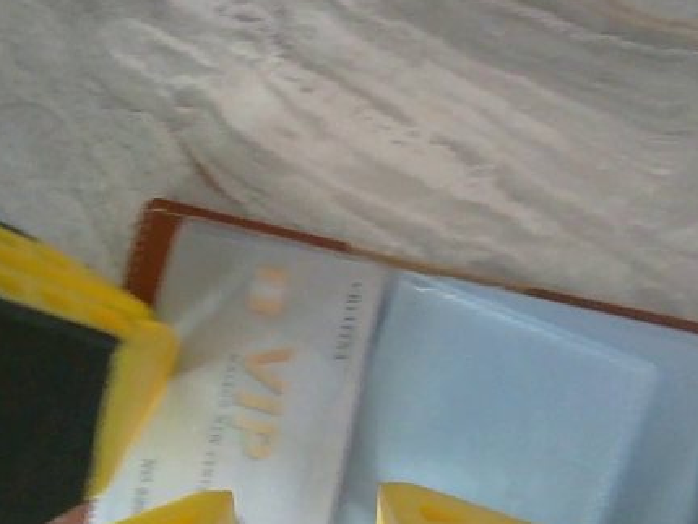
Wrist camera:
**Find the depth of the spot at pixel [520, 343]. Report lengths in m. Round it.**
Close to 0.14 m.

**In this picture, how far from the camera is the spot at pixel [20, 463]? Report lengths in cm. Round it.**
About 11 cm.

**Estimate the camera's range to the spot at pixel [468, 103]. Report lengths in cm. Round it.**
The spot at pixel [468, 103] sits about 16 cm away.

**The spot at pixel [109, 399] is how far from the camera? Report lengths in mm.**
Roughly 118 mm from the viewpoint.

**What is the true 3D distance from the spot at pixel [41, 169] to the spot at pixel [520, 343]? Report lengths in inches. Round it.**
Around 5 in, point to point.

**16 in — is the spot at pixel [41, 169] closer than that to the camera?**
yes

